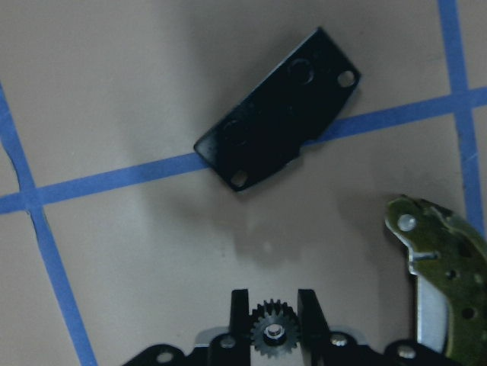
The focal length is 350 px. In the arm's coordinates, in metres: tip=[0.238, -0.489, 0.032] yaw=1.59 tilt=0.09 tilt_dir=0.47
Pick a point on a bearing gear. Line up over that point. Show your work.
Bearing gear: at (274, 332)
Going straight down, the gripper lands at: (272, 310)
Error right in the picture: about 0.000 m
Error up in the picture: about -0.005 m
Picture right, in the arm's axes = (cos(yaw), sin(yaw)) = (cos(1.59), sin(1.59)) = (-0.019, 1.000)
Picture up, in the arm's axes = (-sin(yaw), cos(yaw)) = (-1.000, -0.019)
Move = error right * picture right + error up * picture up = 0.000 * (-0.019, 1.000) + (-0.005) * (-1.000, -0.019) = (0.005, 0.000) m
Target = tip + move = (0.238, -0.489) + (0.005, 0.000) = (0.243, -0.489) m
Distance to move = sqrt(0.005^2 + 0.000^2) = 0.005 m
Lined up already (within 0.02 m)? 0.005 < 0.02, so yes
